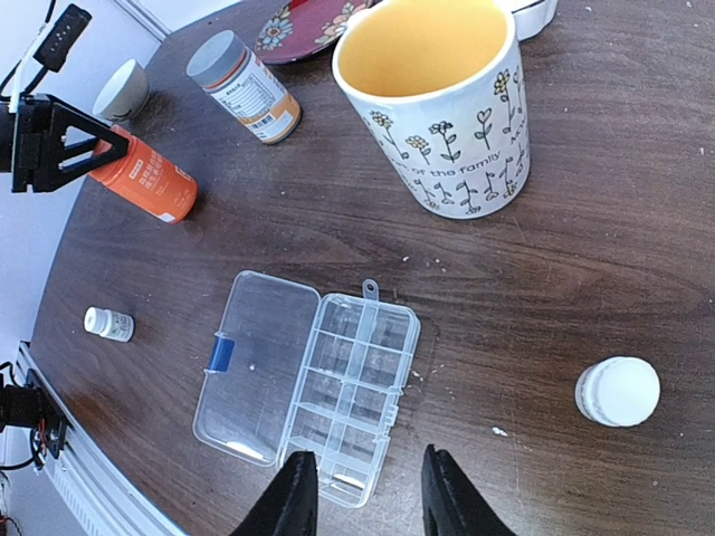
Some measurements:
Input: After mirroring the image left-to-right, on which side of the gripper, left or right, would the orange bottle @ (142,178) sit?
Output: right
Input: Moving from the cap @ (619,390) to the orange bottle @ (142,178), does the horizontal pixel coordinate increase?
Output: no
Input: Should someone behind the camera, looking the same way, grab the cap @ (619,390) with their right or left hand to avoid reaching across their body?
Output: right
